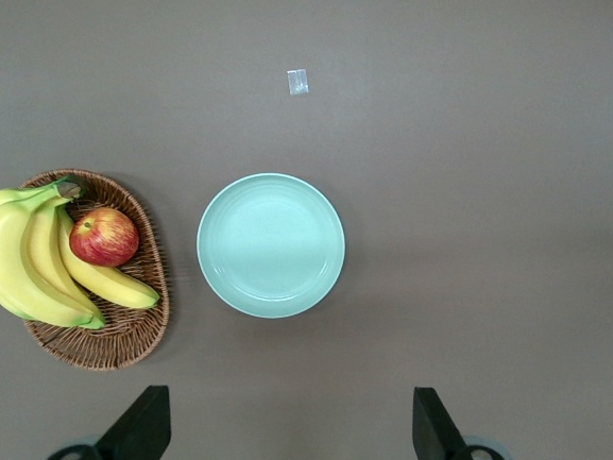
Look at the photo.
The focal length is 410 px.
Estimate the distance from the camera to the spot at pixel (x=344, y=375).
A. 0.30 m
B. 0.61 m
B.
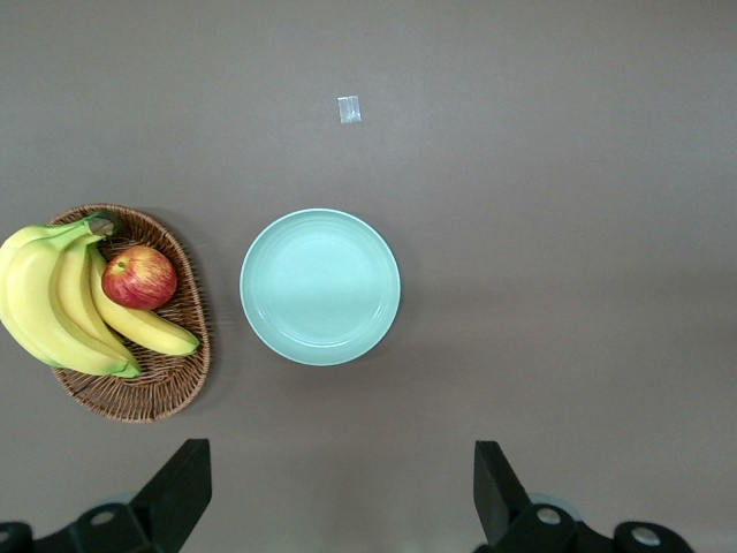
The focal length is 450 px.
Estimate the distance from the camera to the spot at pixel (x=498, y=161).
A. 1.00 m
B. 0.55 m
B.
